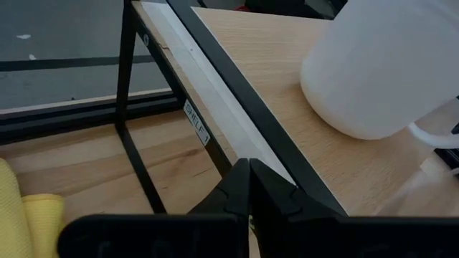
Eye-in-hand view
[request] Under 2.2 in from my fingertips to the white mug?
[reply] no
